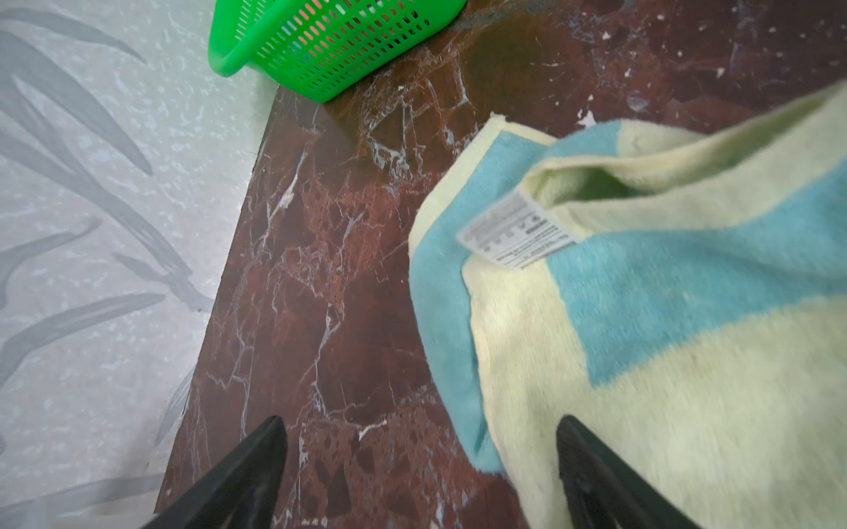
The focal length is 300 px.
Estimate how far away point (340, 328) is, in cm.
23.8
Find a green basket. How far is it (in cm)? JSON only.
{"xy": [316, 42], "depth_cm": 24.3}
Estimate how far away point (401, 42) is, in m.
0.251
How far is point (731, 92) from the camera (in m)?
0.135
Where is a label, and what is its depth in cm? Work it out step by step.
Position in the image: (513, 234)
Edges: (490, 262), (545, 211)
Apparent size = √((545 − 490)² + (262 − 211)²) = 75 px
Real size ≈ 3.2 cm
Distance = focal length × real size / apparent size = 300 × 3.2 / 75 = 12.8 cm
